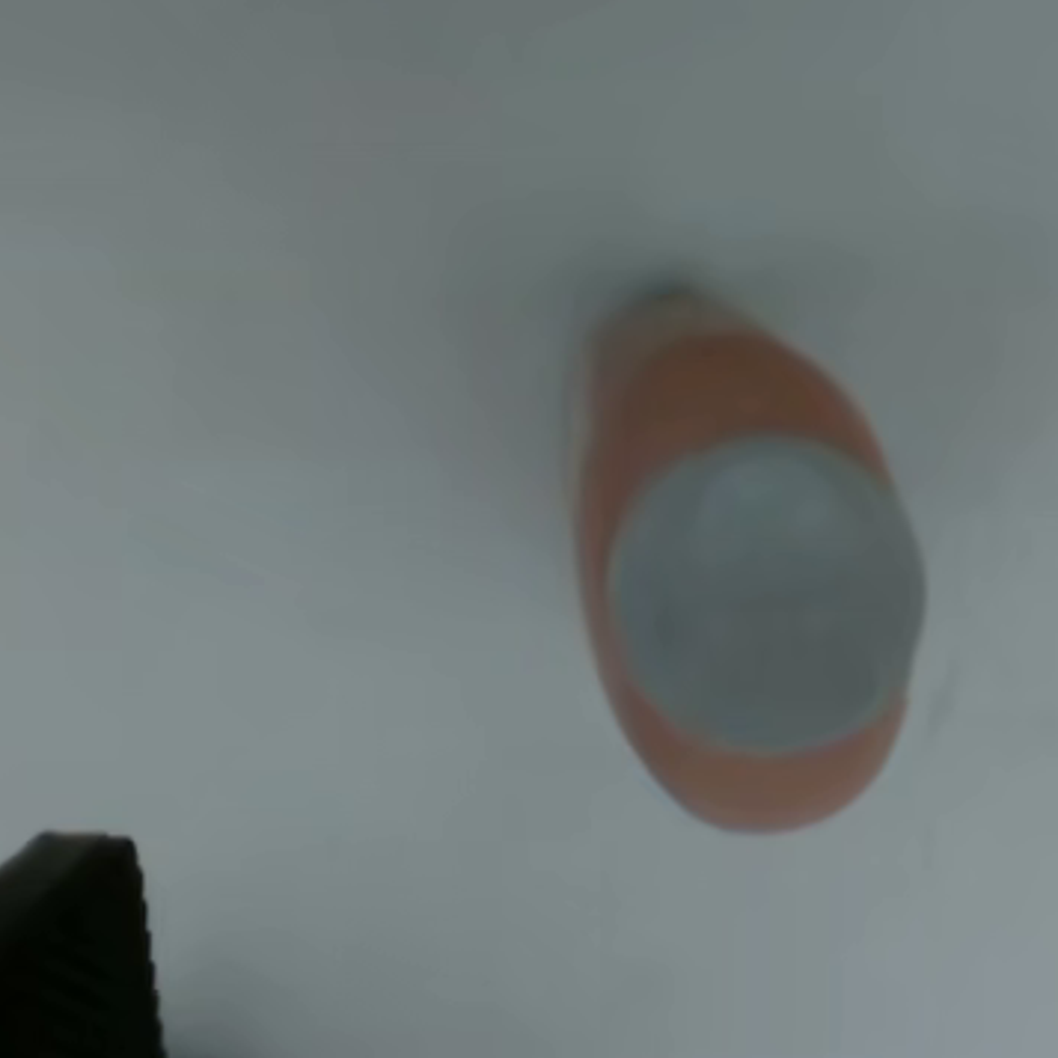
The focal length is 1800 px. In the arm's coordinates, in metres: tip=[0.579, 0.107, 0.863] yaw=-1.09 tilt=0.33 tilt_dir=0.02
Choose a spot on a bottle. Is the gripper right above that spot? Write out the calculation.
Bottle: pixel (747, 548)
Spot straight below the gripper: (678, 715)
Gap right in the picture ≈ 0.006 m
Gap up in the picture ≈ 0.015 m
Picture right, in the arm's axes = (cos(yaw), sin(yaw)) = (cos(-1.09), sin(-1.09)) = (0.462, -0.887)
Picture up, in the arm's axes = (-sin(yaw), cos(yaw)) = (0.887, 0.462)
Move = gap right × picture right + gap up × picture up = 0.006 × (0.462, -0.887) + 0.015 × (0.887, 0.462) = (0.016, 0.002) m
Goal = tip + move = (0.579, 0.107) + (0.016, 0.002) = (0.595, 0.109) m
Distance to move = √(0.016² + 0.002²) = 0.016 m
Lined up (within 0.02 m)? 0.016 < 0.02, so yes
